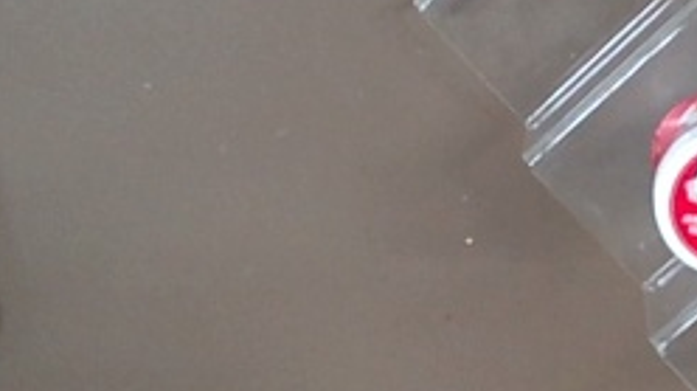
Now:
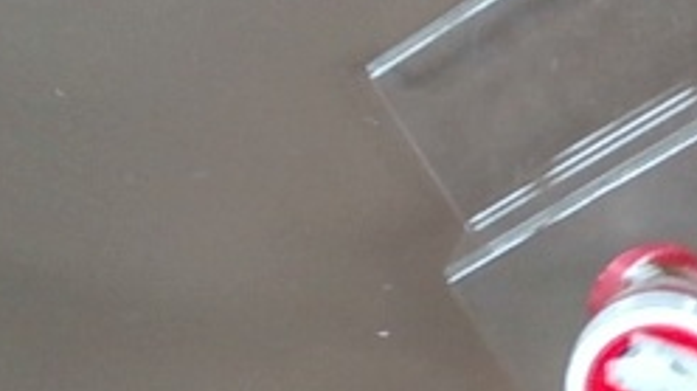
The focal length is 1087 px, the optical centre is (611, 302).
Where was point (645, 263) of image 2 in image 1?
[693, 110]
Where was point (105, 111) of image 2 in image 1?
[190, 92]
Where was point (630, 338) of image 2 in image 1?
out of view
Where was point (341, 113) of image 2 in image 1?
[395, 50]
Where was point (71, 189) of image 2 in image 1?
[174, 168]
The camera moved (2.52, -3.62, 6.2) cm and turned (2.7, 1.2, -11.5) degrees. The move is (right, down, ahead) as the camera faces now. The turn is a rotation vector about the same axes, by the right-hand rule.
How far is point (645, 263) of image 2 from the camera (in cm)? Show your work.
Match in image 1: (693, 110)
Lens distortion: small
With the camera's turn undone = (693, 110) rotated by (-2.7, -1.2, 11.5) degrees = (701, 180)
Parallax in y = 180 - 263 = -83 px
Pixels from centre = 180 - 302 = -122 px
Depth = (focal length * move down - pixels from centre * move ahead) / parallax = (1087 * (-3.62) - (-122) * 6.2) / (-83) = (-3934.94 - (-756.4)) / (-83) = -3178.54 / (-83) = 38.3 cm
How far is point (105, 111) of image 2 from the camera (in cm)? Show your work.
Match in image 1: (190, 92)
Lens distortion: small
With the camera's turn undone = (190, 92) rotated by (-2.7, -1.2, 11.5) degrees = (213, 61)
Parallax in x = 213 - 105 = 108 px
Pixels from centre = 213 - 611 = -398 px
Depth = (focal length * move right - pixels from centre * move ahead) / parallax = (1087 * 2.52 - (-398) * 6.2) / 108 = (2739.24 - (-2467.6)) / 108 = 5206.84 / 108 = 48.2 cm
